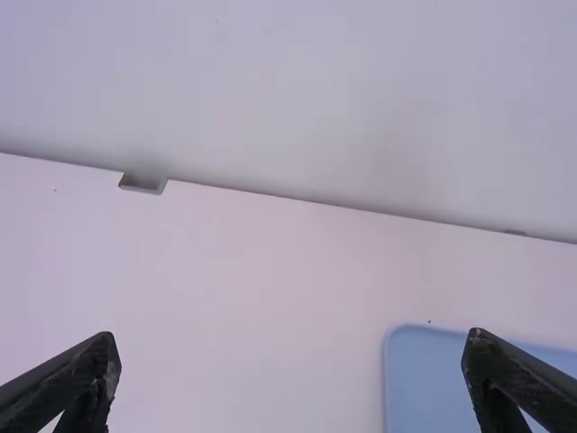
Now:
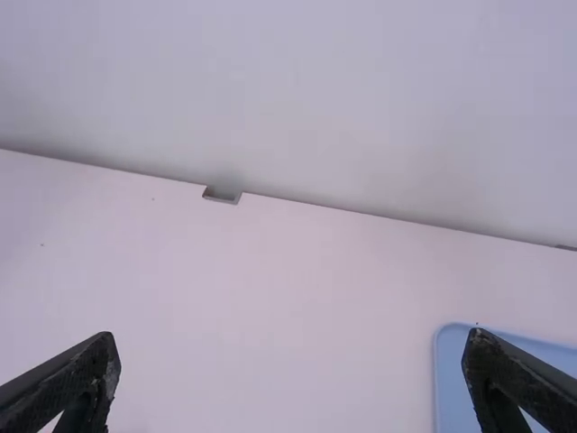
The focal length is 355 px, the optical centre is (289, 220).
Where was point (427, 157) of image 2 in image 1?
[375, 138]
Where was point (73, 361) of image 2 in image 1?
on the gripper
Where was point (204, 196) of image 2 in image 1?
[120, 185]
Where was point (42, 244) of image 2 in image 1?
out of view
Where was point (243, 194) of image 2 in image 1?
[168, 181]
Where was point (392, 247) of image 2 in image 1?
[338, 239]
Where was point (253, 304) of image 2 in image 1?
[177, 315]
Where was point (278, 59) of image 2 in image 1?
[193, 17]
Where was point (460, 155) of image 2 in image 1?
[410, 136]
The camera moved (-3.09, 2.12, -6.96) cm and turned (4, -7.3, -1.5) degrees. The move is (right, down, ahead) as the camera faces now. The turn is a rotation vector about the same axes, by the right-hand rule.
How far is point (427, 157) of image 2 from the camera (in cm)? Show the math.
Same point in image 1: (375, 138)
Lens distortion: small
With the camera's turn undone = (375, 138) rotated by (-4, 7.3, 1.5) degrees = (425, 164)
Disparity in y = 164 − 157 = 7 px, too small to triangulate
Estimated depth ≈ 51.3 cm
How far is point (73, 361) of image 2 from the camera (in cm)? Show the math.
Same point in image 1: it moves with the camera, so can't triangulate
Estimated depth ≈ 7.6 cm
